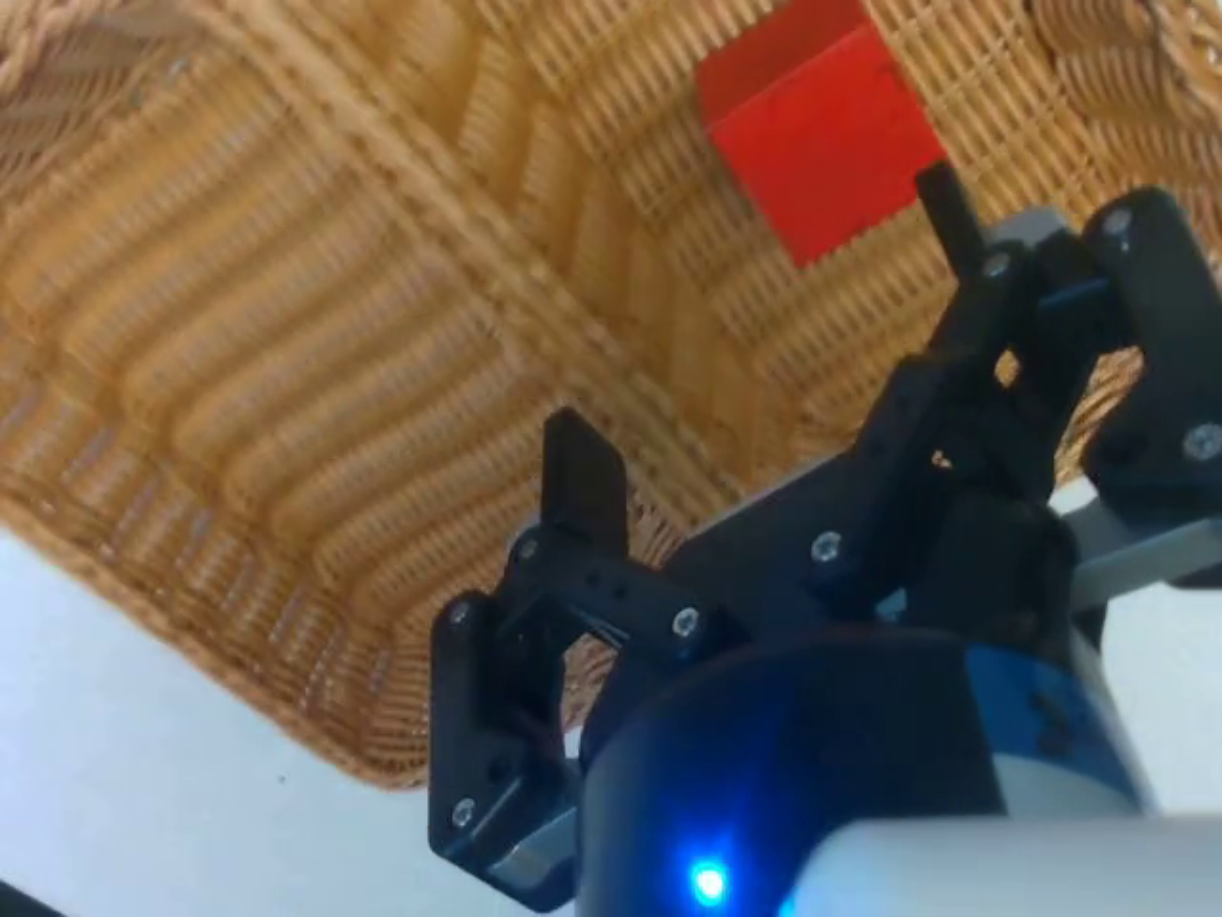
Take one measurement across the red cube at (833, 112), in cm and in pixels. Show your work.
True span ~ 4.9 cm
Edge pixels: (736, 171), (900, 73)
Span in pixels = sqrt((900 - 736)**2 + (171 - 73)**2) = 191 px
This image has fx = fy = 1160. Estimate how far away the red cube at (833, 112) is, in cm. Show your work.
Depth = focal length * true span / span in pixels = 1160 * 4.9 / 191 = 29.8 cm
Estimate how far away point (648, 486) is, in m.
0.380
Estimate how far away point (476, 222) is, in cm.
32.3
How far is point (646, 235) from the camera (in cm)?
38.1
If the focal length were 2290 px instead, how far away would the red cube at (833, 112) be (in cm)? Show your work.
Depth = focal length * true span / span in pixels = 2290 * 4.9 / 191 = 58.7 cm
